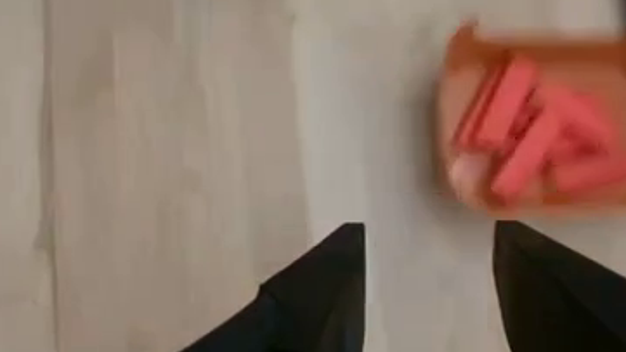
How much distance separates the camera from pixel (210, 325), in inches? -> Approx. 16.9 inches.
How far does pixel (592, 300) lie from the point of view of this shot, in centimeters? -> Approx. 6.8 centimeters.
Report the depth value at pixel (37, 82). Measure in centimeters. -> Approx. 44.4 centimeters.
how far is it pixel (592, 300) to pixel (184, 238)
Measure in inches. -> Approx. 15.4 inches.
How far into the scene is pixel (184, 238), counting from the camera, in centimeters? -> Approx. 43.5 centimeters.
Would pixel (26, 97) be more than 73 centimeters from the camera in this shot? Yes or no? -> No.
